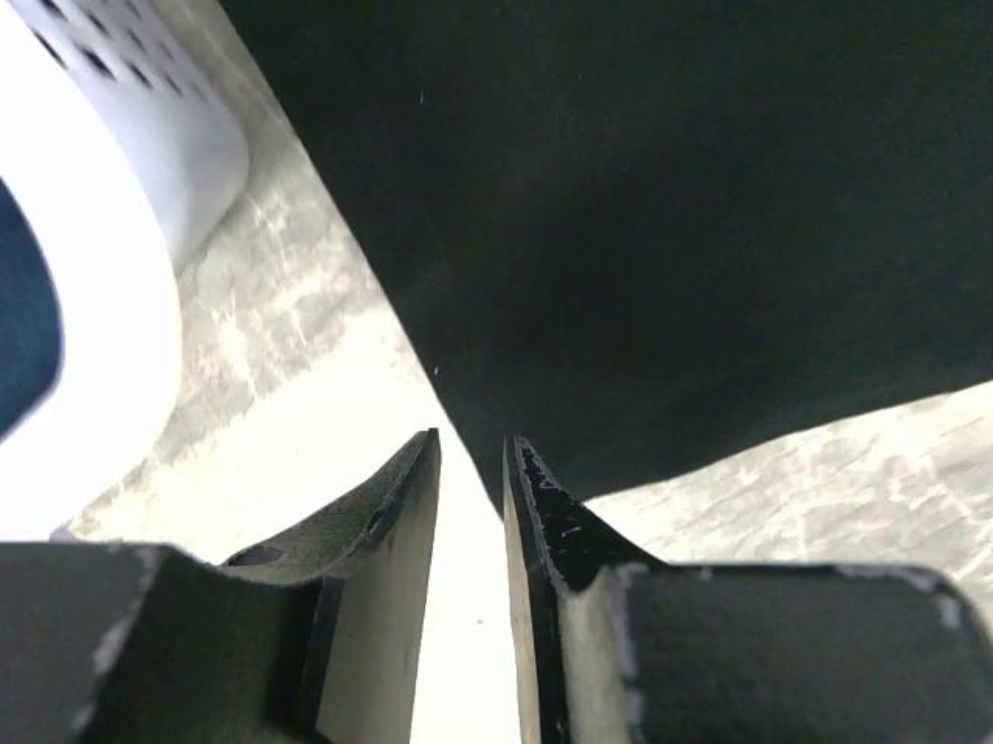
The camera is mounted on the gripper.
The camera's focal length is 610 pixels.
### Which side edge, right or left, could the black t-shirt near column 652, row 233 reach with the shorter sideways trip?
right

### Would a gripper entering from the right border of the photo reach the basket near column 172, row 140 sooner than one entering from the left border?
no

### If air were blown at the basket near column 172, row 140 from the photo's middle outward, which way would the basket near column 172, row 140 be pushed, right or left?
left

